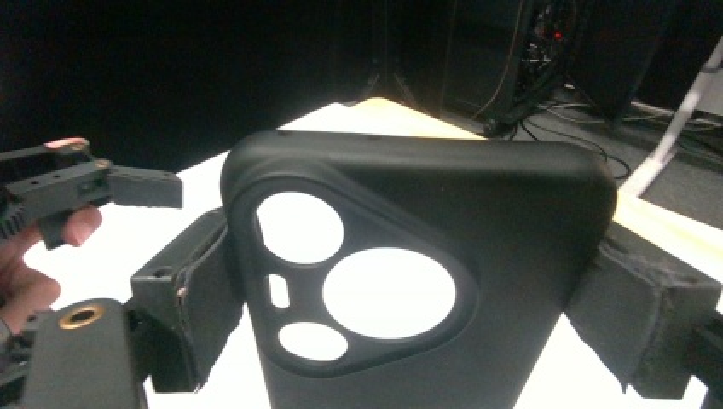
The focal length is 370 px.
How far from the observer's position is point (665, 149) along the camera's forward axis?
142.0cm

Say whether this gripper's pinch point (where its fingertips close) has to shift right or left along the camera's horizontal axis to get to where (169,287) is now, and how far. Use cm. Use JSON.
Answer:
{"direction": "left", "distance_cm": 4.2}

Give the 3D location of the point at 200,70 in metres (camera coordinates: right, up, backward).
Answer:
(-0.442, 0.367, -1.017)

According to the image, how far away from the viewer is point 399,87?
1.58 meters

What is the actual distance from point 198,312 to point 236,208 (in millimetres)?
21

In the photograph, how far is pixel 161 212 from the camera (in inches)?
16.58

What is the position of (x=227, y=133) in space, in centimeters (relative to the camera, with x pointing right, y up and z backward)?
(-42.5, 22.3, -118.0)

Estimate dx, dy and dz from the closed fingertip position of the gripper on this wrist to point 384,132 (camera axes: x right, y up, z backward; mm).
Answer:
(26, 112, -433)

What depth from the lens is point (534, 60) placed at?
163.4 cm

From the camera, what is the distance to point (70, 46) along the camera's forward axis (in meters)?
0.75

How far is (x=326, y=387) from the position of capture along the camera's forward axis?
96mm

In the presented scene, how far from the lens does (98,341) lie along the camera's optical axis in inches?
2.24

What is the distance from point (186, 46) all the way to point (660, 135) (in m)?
1.94

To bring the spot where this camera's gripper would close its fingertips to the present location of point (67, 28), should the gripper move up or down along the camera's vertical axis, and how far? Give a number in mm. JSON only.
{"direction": "up", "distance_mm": 358}

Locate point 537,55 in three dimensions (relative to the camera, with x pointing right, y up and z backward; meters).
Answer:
(0.806, 0.676, -1.678)

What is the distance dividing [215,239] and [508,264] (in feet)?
0.20

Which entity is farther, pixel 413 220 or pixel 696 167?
pixel 696 167

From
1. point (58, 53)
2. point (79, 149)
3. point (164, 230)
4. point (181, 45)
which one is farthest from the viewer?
point (181, 45)

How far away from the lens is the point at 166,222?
40.9cm

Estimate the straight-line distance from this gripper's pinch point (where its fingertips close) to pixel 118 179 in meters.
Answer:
0.18

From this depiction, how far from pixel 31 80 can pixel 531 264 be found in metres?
0.97

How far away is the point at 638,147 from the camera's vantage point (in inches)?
63.02

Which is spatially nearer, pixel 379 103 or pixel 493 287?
pixel 493 287

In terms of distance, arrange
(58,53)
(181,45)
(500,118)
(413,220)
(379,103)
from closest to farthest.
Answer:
(413,220)
(379,103)
(58,53)
(181,45)
(500,118)

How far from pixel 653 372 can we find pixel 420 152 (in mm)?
58

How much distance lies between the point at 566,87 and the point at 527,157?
7.694 feet
